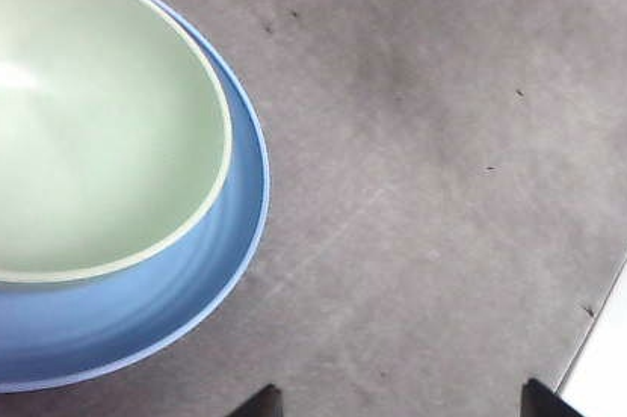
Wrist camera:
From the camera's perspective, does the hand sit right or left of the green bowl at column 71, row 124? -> right
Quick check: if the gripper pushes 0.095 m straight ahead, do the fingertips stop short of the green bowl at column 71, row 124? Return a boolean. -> true
